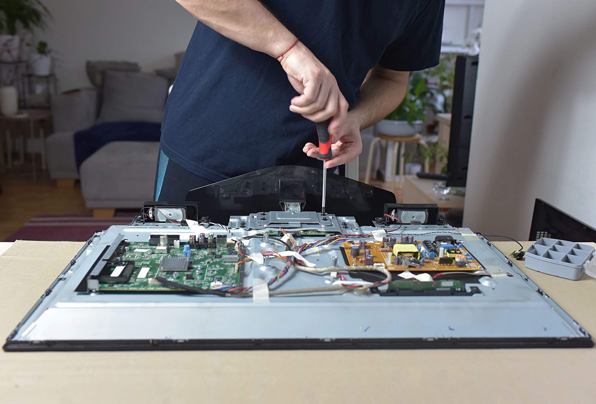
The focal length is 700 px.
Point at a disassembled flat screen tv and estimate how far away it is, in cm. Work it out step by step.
Position in the image: (291, 279)
Edges: (58, 279), (588, 333)
Size in the image = √((588 - 58)² + (333 - 279)²) = 533 px
Actual size ≈ 85.0 cm
Distance = focal length · actual size / size in the image = 700 · 85.0 / 533 = 111.6 cm
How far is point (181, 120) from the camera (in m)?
1.551
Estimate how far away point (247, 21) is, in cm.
126.4
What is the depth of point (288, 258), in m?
1.192
